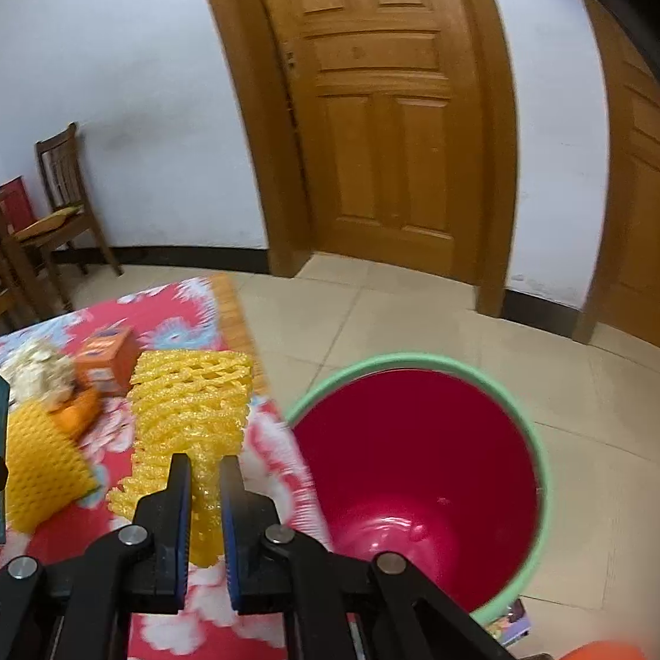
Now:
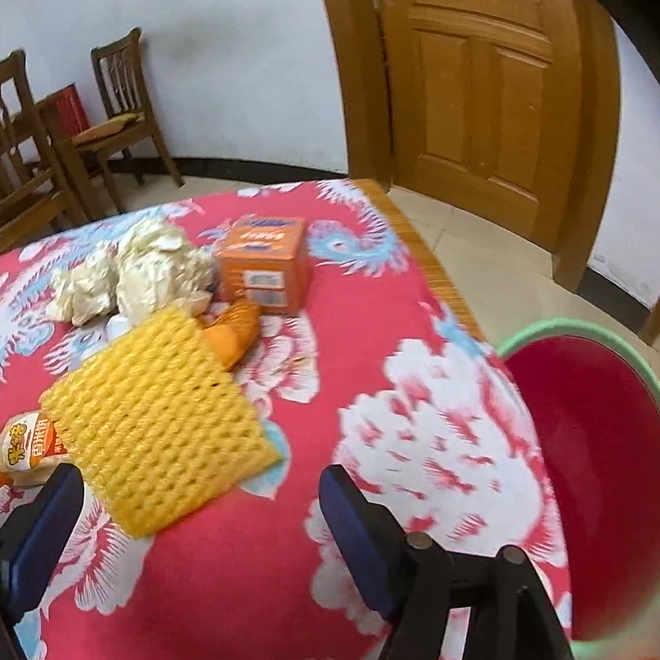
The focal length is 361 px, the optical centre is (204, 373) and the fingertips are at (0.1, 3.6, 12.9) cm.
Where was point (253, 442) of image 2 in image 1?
[77, 479]
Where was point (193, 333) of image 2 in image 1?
[42, 413]
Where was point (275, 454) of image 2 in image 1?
[95, 484]
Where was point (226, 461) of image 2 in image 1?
[62, 487]
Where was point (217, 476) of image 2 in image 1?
[59, 496]
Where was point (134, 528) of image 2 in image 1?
[16, 526]
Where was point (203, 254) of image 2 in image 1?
[67, 360]
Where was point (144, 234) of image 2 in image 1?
[27, 351]
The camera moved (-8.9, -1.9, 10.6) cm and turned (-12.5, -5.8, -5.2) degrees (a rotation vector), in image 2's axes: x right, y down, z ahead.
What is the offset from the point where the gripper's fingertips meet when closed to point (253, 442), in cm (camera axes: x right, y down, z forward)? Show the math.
Same point in image 1: (77, 479)
Lens distortion: too large to triangulate
Estimated depth ~ 14.8 cm
Right of the camera = (x - centre x) * depth / focal length = (253 - 204) * 14.8 / 361 = 2.0 cm
Down from the camera = (y - centre y) * depth / focal length = (442 - 373) * 14.8 / 361 = 2.8 cm
From the fingertips = (right, down, depth) - fingertips = (2.0, 2.8, 14.8) - (0.1, 3.6, 12.9) = (1.9, -0.8, 1.9) cm
Would closing now pinch that exact spot? no
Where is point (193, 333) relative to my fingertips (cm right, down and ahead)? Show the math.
Same point in image 1: (42, 413)
Lens distortion: too large to triangulate
Estimated depth ~ 15.0 cm
Right of the camera = (x - centre x) * depth / focal length = (193 - 204) * 15.0 / 361 = -0.5 cm
Down from the camera = (y - centre y) * depth / focal length = (333 - 373) * 15.0 / 361 = -1.7 cm
From the fingertips = (right, down, depth) - fingertips = (-0.5, -1.7, 15.0) - (0.1, 3.6, 12.9) = (-0.6, -5.3, 2.1) cm
Would closing now pinch that exact spot? no
